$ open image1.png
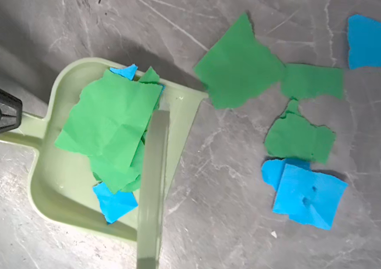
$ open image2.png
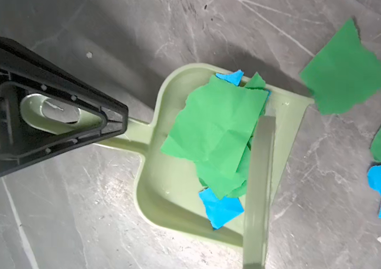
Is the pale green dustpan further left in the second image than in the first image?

no

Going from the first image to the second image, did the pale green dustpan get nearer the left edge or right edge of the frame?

right edge

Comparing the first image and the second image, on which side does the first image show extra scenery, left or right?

right

